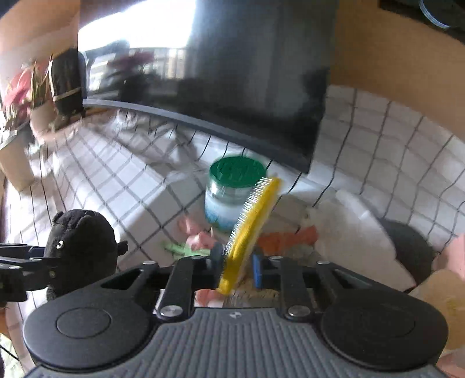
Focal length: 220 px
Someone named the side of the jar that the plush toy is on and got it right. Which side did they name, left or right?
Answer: left
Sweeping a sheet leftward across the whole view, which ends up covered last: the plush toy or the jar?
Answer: the plush toy
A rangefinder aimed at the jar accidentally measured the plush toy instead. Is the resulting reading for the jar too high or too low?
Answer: too low
